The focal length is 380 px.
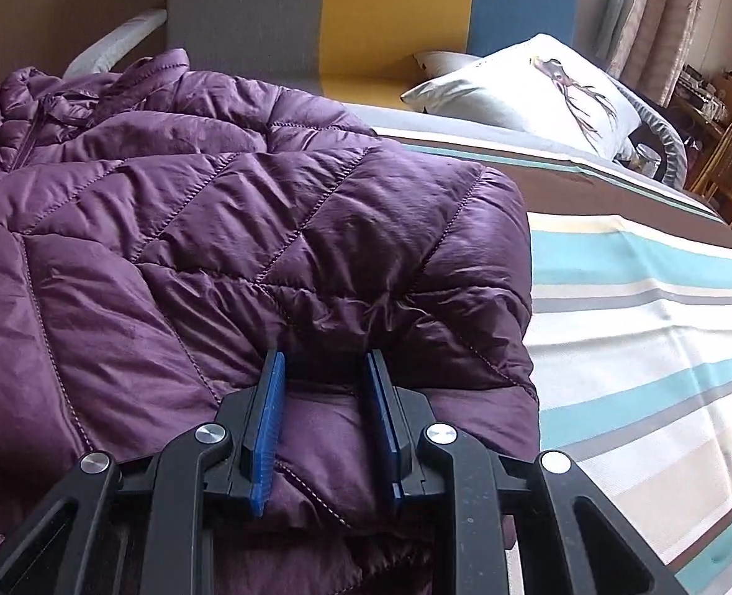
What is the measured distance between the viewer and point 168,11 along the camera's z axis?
0.618 metres

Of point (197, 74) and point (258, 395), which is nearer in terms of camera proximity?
point (258, 395)

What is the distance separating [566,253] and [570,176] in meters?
0.099

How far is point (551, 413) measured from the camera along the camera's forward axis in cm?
14.4

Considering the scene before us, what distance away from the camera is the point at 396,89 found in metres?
0.797

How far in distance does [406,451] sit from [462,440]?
12mm

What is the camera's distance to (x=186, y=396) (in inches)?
3.75

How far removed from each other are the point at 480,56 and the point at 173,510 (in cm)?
110.3

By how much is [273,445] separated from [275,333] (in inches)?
1.41

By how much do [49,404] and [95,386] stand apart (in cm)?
1.8

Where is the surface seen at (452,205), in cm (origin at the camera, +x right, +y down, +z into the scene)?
(3.1, -3.2, 13.1)

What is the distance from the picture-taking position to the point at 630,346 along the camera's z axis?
174 millimetres

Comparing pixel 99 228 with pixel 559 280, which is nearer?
pixel 99 228

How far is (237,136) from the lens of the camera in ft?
0.551

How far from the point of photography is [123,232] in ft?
0.378

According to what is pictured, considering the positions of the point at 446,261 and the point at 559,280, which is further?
the point at 559,280

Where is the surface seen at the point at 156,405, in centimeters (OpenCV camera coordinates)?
(-5.6, 3.1, 9.0)

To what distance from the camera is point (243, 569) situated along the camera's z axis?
0.253 ft

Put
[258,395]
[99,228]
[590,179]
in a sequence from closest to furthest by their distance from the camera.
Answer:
1. [258,395]
2. [99,228]
3. [590,179]

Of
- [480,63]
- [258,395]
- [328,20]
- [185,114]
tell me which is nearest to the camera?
[258,395]

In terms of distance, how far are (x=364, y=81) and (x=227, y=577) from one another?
36.98 inches

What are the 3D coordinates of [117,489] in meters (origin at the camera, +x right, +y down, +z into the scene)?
(-0.047, 0.040, 0.057)

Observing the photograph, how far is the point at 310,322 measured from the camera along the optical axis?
0.114m
